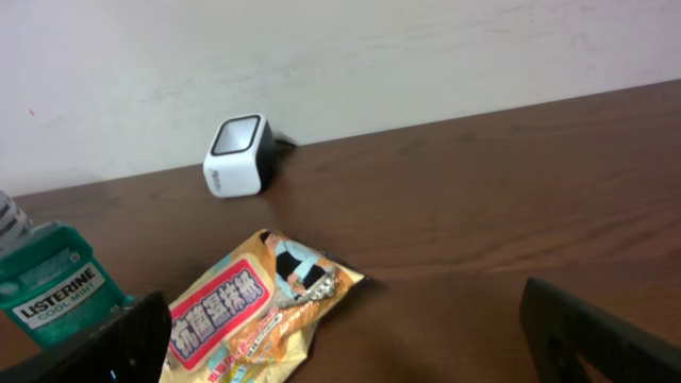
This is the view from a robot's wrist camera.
After going 7.3 inches forward, am I still short of the teal mouthwash bottle at (x=53, y=293)? no
Looking at this frame, should the TCP go left to align with the teal mouthwash bottle at (x=53, y=293)? yes
